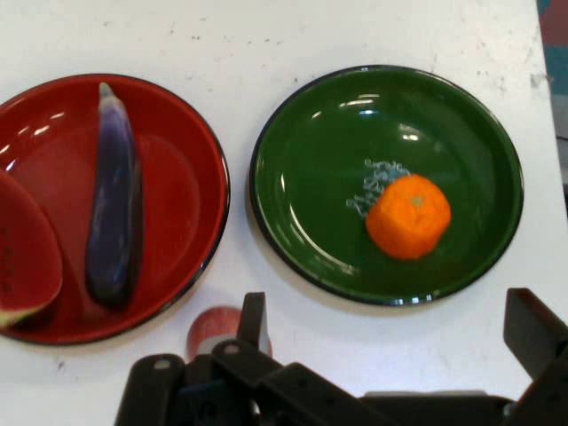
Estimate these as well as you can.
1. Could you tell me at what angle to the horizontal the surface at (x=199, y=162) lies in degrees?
49 degrees.
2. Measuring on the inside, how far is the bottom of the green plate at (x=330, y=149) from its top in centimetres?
2.7 cm.
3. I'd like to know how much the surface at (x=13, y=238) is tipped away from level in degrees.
64 degrees.
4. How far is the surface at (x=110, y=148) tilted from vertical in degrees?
86 degrees.
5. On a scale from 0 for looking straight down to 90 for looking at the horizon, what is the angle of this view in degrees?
23 degrees.
